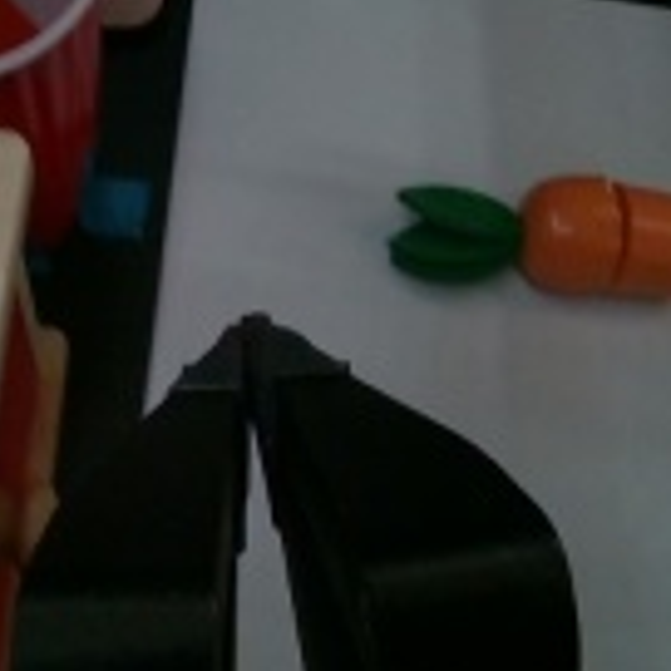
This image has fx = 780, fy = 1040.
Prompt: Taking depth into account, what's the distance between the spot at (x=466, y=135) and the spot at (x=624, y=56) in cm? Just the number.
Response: 10.4

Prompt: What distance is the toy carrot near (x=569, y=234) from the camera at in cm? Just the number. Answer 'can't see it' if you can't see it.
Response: 34.6

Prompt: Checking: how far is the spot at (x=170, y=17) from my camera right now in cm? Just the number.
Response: 40.2

